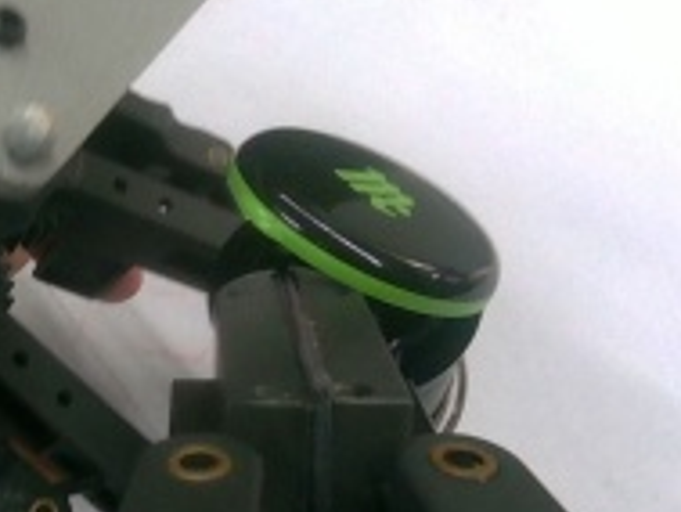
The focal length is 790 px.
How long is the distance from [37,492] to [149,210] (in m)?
0.058

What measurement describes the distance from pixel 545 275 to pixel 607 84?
0.093m

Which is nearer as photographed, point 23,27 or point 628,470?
point 23,27

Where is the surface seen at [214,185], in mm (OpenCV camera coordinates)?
(-27, -15, 166)

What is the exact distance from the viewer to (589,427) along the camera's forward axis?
0.219 metres

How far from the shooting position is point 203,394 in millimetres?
83

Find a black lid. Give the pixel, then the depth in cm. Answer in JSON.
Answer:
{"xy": [358, 221], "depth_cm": 12.2}

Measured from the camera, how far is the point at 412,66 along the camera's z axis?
1.029 feet

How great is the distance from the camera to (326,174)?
0.136 meters

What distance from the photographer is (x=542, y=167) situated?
27.9cm

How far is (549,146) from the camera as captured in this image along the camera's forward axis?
0.937ft

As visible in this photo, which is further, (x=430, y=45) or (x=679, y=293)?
(x=430, y=45)

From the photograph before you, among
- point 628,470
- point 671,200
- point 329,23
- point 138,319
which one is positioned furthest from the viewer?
point 329,23

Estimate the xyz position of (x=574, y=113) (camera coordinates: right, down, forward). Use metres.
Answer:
(0.080, -0.050, 0.295)

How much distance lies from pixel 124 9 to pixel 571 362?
6.83 inches

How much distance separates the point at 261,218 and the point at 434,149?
6.77 inches

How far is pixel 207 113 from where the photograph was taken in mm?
299

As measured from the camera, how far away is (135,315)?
0.240 m
